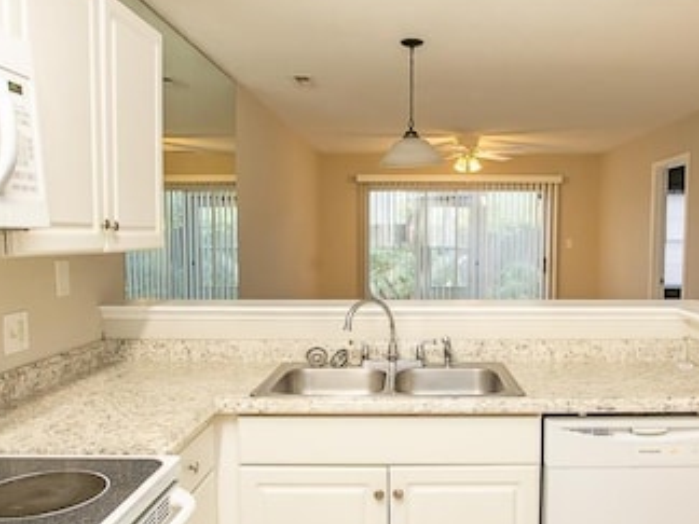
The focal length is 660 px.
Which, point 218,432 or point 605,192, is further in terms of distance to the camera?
point 605,192

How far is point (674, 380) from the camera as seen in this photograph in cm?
194

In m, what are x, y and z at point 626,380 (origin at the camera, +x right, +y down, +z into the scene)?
(0.87, 0.37, 1.97)

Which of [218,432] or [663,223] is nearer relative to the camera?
[218,432]

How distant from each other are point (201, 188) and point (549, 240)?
16.1 ft

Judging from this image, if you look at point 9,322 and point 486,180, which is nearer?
point 9,322

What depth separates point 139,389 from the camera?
202cm

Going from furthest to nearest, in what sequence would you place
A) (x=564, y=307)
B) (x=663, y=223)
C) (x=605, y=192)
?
(x=605, y=192), (x=663, y=223), (x=564, y=307)

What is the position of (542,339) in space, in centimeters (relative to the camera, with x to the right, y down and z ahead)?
(71, 28, 233)

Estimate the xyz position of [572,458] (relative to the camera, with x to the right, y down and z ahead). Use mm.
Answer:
(624, 546, 1758)

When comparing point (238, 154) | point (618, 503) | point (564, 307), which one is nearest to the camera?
point (618, 503)

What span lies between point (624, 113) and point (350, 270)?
3.69 metres

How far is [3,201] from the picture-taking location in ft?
3.89

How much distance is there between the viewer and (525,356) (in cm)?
233

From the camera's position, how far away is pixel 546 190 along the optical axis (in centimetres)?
766

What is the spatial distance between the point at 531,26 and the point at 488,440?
2112 millimetres

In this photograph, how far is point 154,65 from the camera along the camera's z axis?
2.12 meters

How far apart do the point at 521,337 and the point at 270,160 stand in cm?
326

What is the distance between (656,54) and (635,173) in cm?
318

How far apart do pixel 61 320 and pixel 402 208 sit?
5.87 m

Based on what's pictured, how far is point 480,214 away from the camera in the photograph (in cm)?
772

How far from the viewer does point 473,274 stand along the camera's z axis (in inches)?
303

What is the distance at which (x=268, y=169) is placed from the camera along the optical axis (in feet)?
16.7
